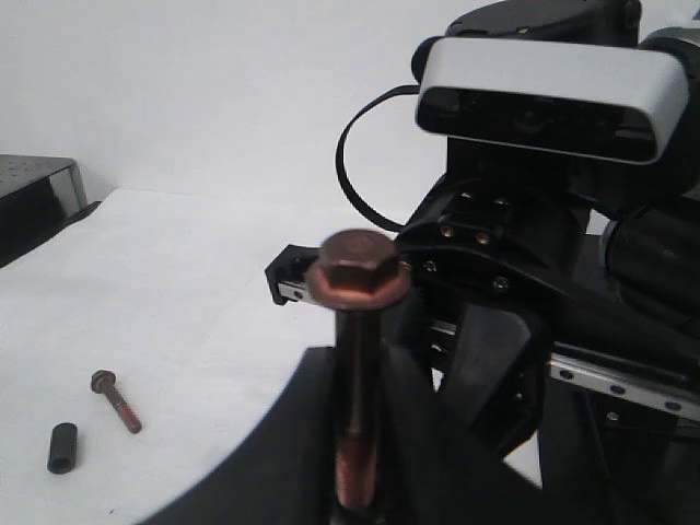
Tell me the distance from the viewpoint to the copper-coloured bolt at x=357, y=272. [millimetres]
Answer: Its depth is about 96mm.
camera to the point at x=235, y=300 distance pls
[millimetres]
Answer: It's 564mm away.
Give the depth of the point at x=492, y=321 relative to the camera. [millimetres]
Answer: The depth is 159mm.
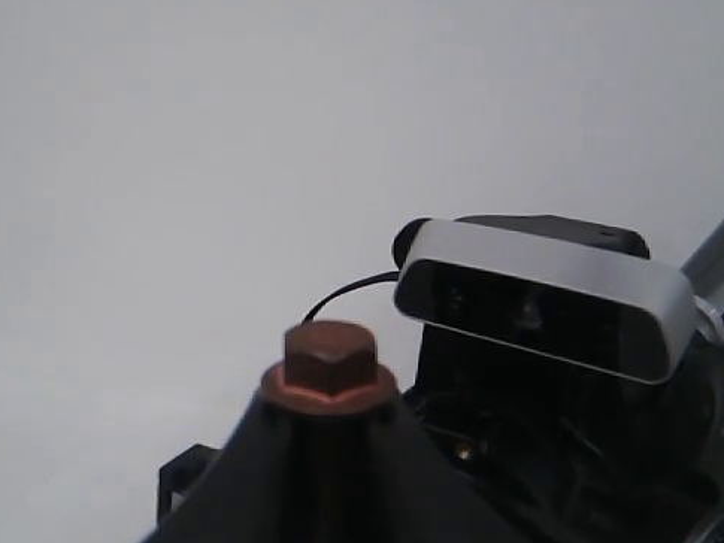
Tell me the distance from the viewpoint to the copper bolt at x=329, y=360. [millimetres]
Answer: Its depth is about 102mm.
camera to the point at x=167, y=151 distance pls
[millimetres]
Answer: It's 666mm away.
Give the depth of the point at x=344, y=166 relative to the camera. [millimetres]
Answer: The depth is 644mm.
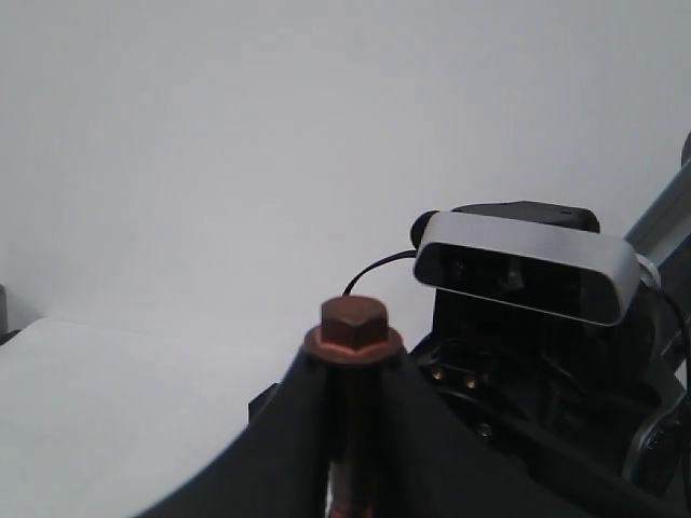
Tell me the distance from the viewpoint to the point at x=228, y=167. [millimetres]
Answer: Its depth is about 688mm.
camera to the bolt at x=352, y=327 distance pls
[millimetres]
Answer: It's 96mm away.
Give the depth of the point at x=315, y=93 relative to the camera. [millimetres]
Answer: The depth is 641mm.
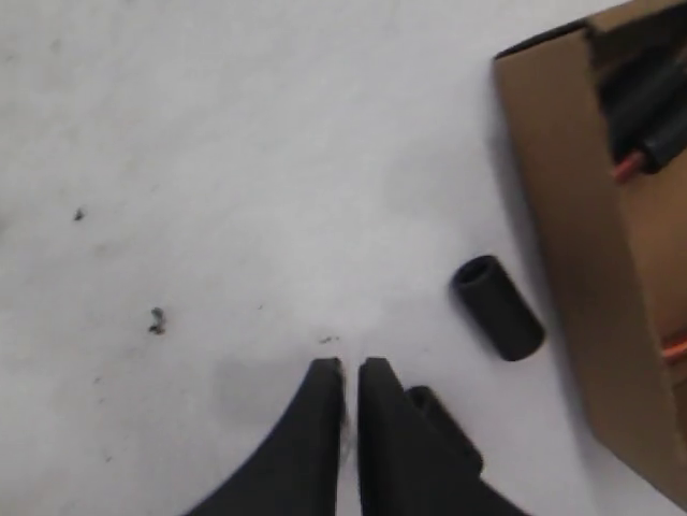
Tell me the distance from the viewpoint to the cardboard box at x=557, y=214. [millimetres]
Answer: Its depth is about 175mm.
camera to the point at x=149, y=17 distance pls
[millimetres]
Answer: It's 152mm away.
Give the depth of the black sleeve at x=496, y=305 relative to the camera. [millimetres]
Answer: The depth is 178mm.
